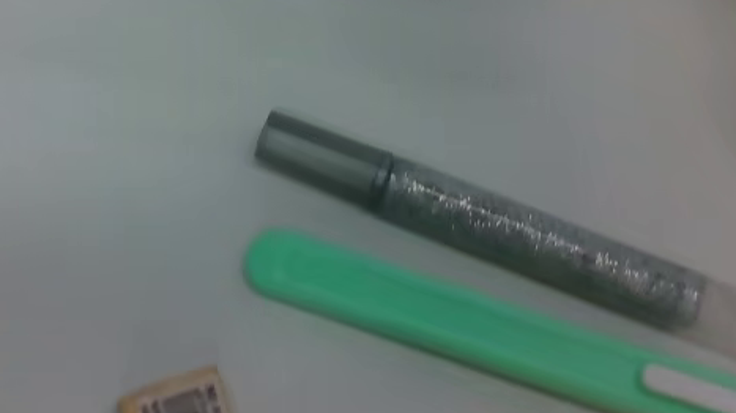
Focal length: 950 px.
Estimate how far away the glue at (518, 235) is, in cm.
23.0
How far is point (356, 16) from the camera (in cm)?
27.3
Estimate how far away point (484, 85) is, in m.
0.267
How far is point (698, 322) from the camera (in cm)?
23.5
